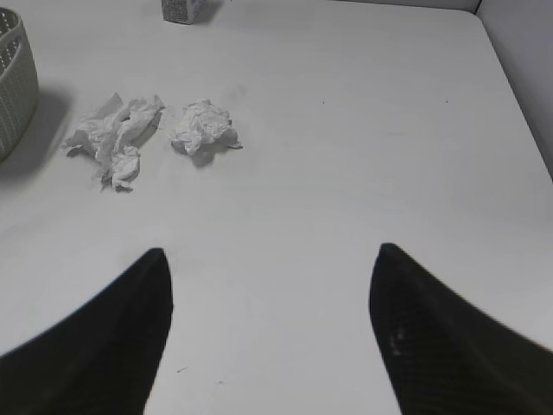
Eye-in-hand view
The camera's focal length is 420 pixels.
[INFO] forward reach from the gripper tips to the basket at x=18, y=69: 32 centimetres
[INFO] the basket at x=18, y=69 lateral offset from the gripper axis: left 23 centimetres
